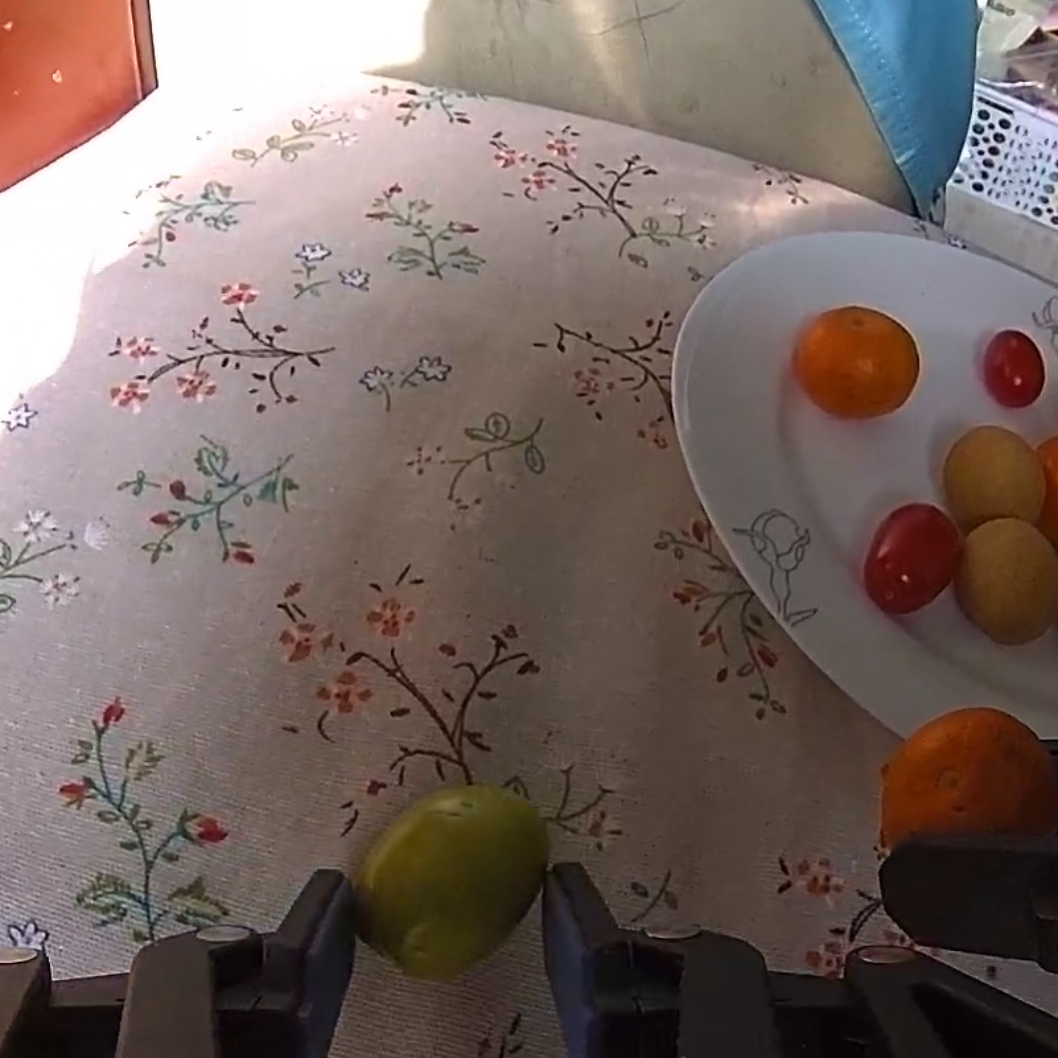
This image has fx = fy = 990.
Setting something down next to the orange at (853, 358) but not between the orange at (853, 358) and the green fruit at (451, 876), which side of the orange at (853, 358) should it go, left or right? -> Right
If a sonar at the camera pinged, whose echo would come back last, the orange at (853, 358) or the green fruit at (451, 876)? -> The orange
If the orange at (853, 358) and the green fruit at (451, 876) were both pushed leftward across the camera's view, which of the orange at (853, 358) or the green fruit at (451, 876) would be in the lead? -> The green fruit
